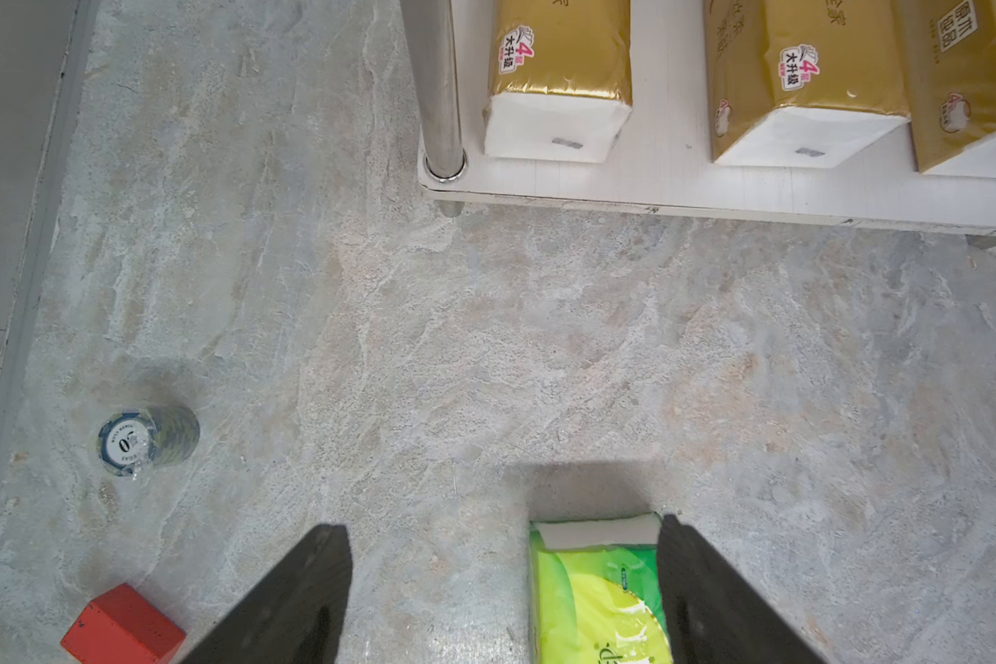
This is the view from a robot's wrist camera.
What's the forward offset of the green tissue pack at (x=599, y=617) from the fingertips along the tool axis? -> 3.6 in
To get the tool pointing straight at the stowed gold pack at (x=558, y=109), which way do I go and by how much? -> right 1.1 in, up 2.0 in
how far up or down should you move the gripper, in its own frame, to line up on the green tissue pack at (x=599, y=617)? -> down 7.6 in
Which way is the green tissue pack at (x=599, y=617) from the fingertips, left or right, and how far? -> right 2.1 in
If the hand keeps moving straight where it points, how far until the fingertips are level with the stowed gold pack at (x=558, y=109)? -> 8.3 in
